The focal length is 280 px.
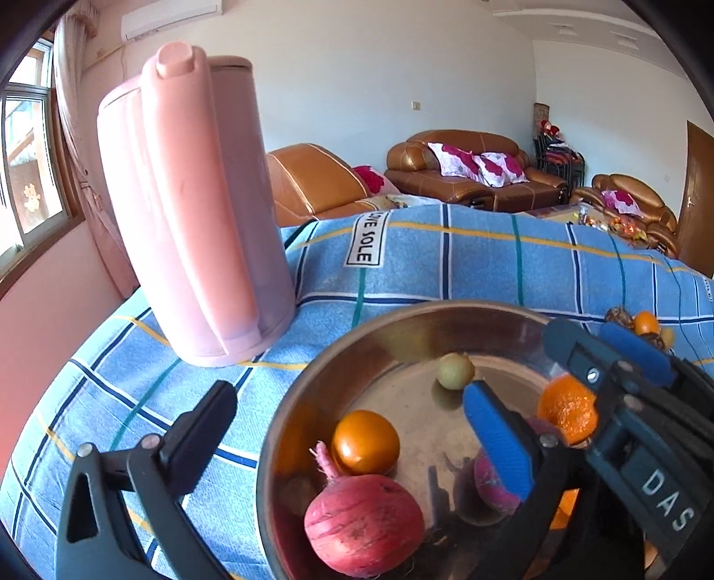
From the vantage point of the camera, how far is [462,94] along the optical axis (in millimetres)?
2183

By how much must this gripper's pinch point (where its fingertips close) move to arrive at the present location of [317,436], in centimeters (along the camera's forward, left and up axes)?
(1.2, 1.8, -4.0)

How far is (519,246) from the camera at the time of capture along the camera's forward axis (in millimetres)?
235

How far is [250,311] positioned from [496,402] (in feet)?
0.388

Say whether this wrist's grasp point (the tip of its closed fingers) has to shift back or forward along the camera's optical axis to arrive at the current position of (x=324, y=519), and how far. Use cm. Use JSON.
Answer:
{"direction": "back", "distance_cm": 5.0}

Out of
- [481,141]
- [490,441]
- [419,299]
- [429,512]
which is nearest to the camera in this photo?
[490,441]

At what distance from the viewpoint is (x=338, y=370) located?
16.5 centimetres

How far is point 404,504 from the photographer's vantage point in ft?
0.289

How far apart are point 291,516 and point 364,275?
20.4 centimetres

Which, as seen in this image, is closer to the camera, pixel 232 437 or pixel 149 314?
pixel 232 437

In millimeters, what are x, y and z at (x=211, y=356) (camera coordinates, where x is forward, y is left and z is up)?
(201, 113, -42)

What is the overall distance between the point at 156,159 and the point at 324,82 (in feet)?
7.973

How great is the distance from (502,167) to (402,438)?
112.95 inches

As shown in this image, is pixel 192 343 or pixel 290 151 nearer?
pixel 192 343

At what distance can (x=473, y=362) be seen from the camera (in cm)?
18.6

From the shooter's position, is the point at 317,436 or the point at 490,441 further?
the point at 317,436

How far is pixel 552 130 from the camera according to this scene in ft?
7.754

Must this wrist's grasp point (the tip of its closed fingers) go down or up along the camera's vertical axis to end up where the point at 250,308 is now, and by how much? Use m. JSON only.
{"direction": "up", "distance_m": 0.033}

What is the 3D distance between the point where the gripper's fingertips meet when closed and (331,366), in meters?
0.033

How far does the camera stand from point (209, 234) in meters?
0.099

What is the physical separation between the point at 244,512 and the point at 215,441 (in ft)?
0.262

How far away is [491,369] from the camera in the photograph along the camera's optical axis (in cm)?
18.0

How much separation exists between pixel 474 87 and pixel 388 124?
1.385 meters

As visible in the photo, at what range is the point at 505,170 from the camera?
7.039 ft

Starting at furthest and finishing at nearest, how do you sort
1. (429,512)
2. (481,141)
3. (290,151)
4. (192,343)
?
(481,141), (290,151), (192,343), (429,512)

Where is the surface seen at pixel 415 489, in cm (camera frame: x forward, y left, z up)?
(12.4, -3.7, -10.3)

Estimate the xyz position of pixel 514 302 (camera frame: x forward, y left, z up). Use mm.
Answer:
(227, -158, 3)
